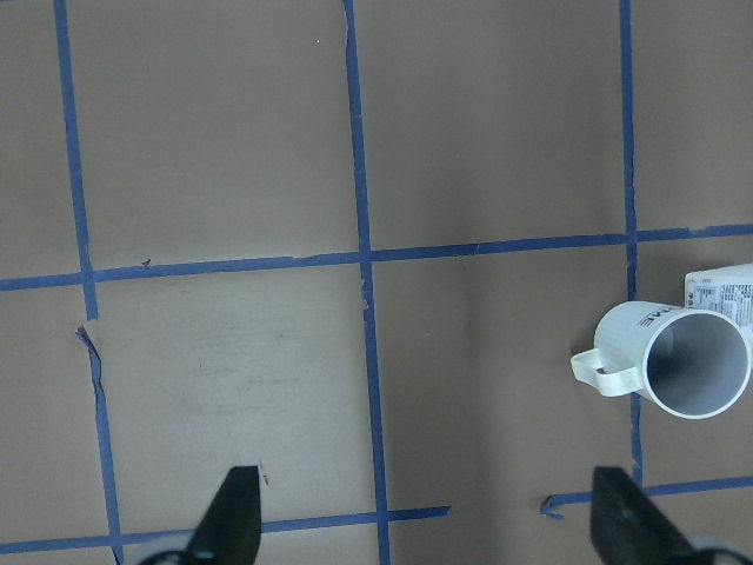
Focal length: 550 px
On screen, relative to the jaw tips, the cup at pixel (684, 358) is higher.
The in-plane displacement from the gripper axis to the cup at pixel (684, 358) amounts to 24.6 centimeters to the right and 4.0 centimeters down.
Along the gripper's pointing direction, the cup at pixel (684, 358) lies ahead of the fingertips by 30.7 centimeters.
